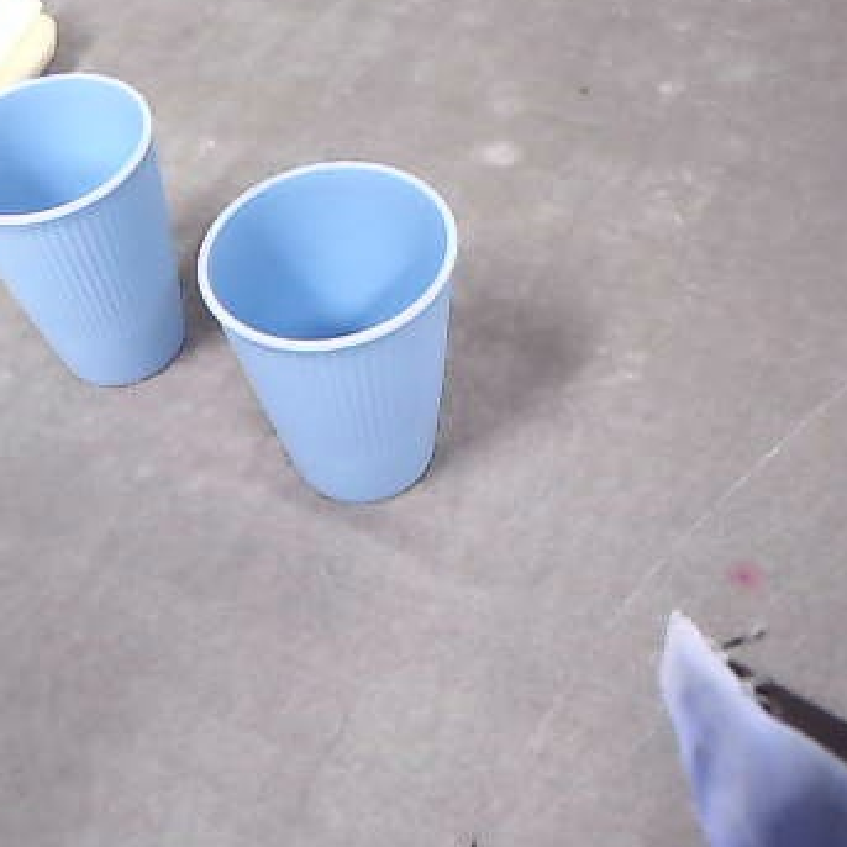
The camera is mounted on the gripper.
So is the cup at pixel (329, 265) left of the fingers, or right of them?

Right.

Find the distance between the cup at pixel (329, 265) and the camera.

39.6 centimeters.

